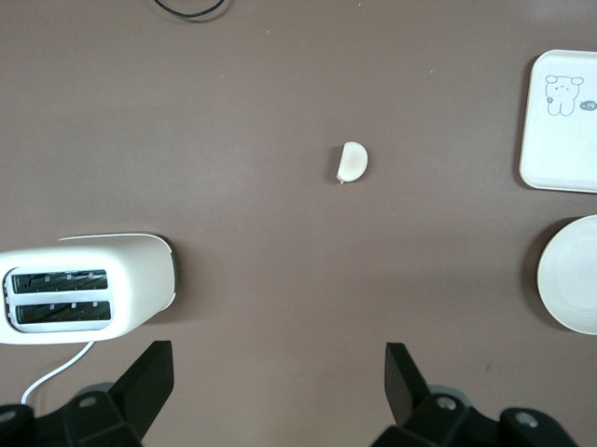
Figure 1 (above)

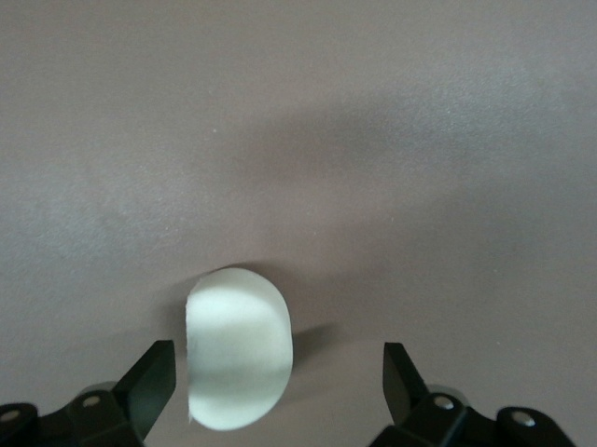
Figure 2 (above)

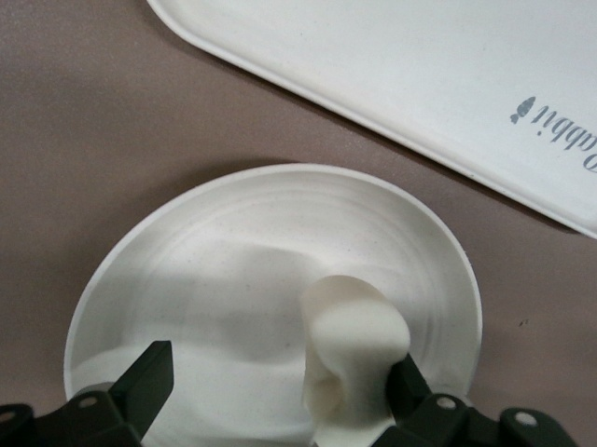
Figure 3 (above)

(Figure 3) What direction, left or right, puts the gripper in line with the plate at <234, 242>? left
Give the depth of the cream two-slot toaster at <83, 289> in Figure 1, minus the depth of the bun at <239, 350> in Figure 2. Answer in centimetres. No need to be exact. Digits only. 35
